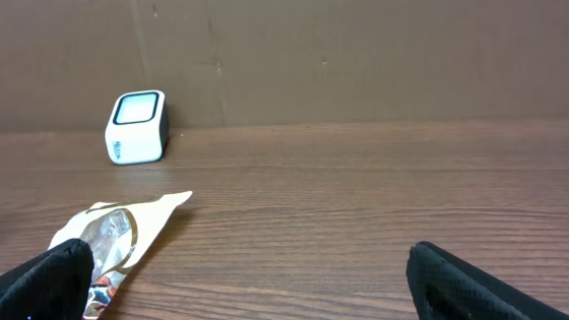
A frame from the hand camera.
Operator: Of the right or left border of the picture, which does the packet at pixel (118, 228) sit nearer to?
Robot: left
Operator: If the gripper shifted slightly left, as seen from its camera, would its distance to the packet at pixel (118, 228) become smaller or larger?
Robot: smaller
